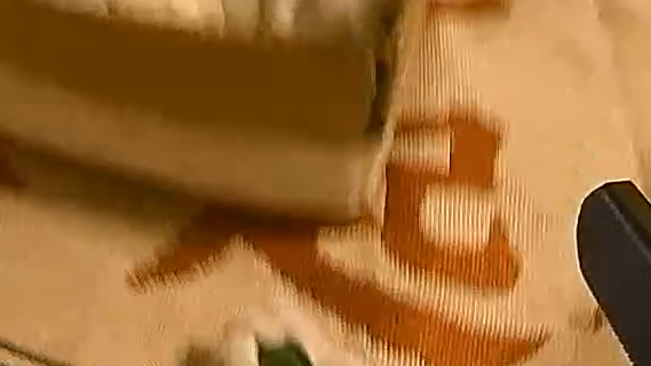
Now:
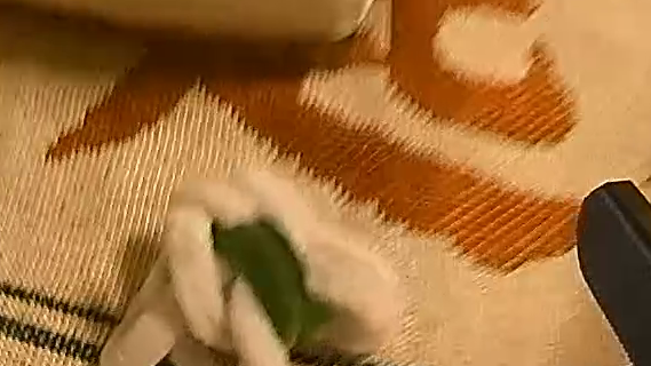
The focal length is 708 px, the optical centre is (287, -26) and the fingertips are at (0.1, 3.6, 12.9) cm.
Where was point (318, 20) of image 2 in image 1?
[333, 203]
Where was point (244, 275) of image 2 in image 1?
out of view
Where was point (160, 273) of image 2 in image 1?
out of view
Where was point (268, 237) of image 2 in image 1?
[292, 352]
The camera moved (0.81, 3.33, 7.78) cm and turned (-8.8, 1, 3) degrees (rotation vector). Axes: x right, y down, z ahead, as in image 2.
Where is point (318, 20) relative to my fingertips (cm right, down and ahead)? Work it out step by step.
Same point in image 1: (333, 203)
Lens distortion: too large to triangulate
Depth by eye ~ 19.7 cm
Right of the camera = (x - centre x) * depth / focal length = (318 - 287) * 19.7 / 708 = 0.9 cm
Down from the camera = (y - centre y) * depth / focal length = (20 - (-26)) * 19.7 / 708 = 1.3 cm
Offset = (right, down, depth) - fingertips = (0.9, 1.3, 19.7) - (0.1, 3.6, 12.9) = (0.8, -2.3, 6.8) cm
Is that point where the fingertips would close? no
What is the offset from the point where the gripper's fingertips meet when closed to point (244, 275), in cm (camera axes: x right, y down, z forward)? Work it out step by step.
Same point in image 1: out of view, so can't triangulate
Depth by eye ~ 14.2 cm
Right of the camera ~ -0.9 cm
Down from the camera ~ 6.5 cm
Offset = (right, down, depth) - fingertips = (-0.9, 6.5, 14.2) - (0.1, 3.6, 12.9) = (-1.0, 2.9, 1.3) cm
Is that point where the fingertips would close? no
